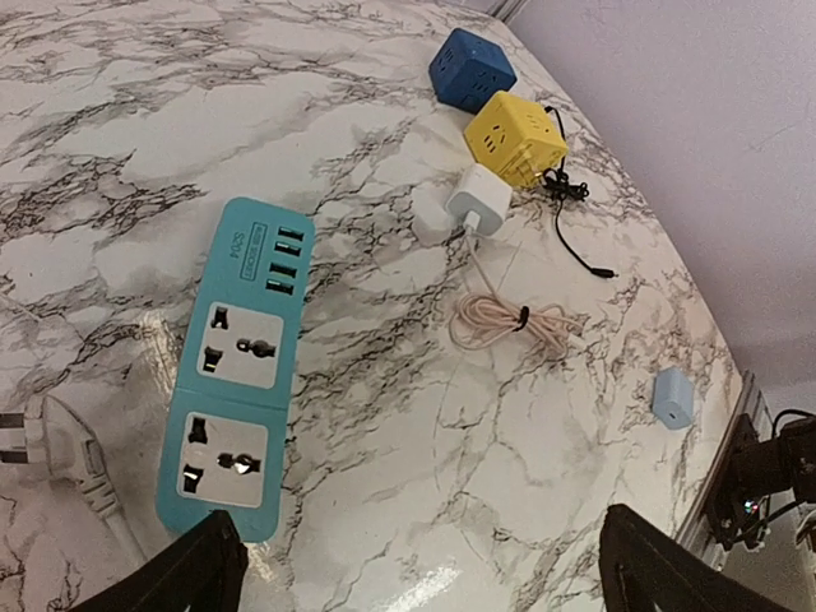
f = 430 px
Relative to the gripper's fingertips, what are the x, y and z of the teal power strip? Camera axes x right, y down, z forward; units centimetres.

[-7.6, -0.5, 6.0]

